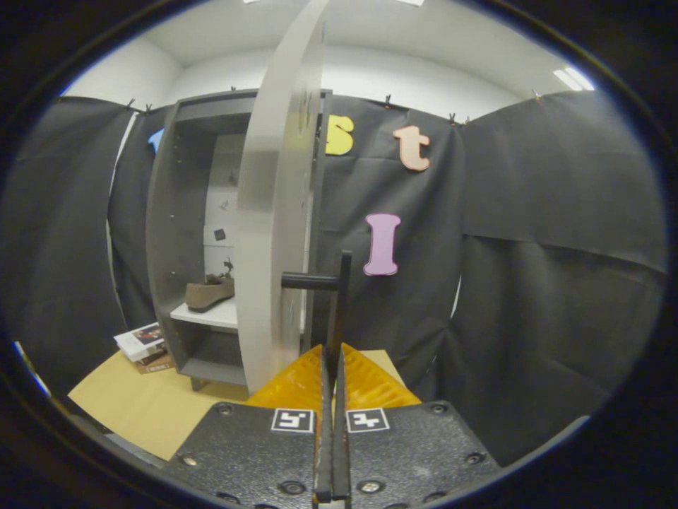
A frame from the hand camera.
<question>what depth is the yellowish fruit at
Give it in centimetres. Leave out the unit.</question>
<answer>not in frame</answer>
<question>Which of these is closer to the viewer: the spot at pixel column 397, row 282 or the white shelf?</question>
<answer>white shelf</answer>
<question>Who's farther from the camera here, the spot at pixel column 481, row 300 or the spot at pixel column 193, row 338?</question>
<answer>spot at pixel column 481, row 300</answer>
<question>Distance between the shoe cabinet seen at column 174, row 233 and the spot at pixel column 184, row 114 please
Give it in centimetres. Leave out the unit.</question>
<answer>36.5</answer>
